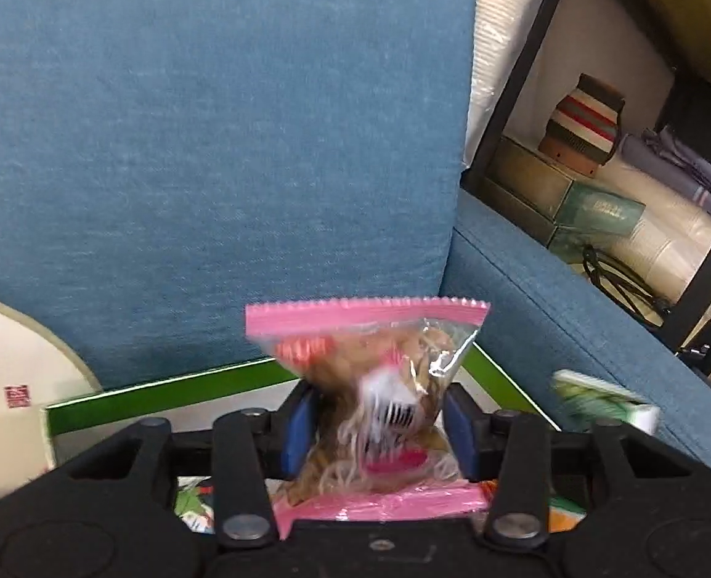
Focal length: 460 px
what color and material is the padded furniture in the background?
blue fabric
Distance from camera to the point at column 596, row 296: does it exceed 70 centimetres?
Nope.
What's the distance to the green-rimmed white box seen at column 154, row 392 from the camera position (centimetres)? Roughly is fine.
21 centimetres.
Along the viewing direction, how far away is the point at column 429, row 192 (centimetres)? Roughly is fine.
30 centimetres.
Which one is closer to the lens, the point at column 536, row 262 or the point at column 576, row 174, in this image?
The point at column 536, row 262.
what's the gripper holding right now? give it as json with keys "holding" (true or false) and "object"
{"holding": true, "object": "clear plastic snack bag with pink ends"}
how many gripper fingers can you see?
two fingers
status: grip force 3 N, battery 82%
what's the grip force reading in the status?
3 N
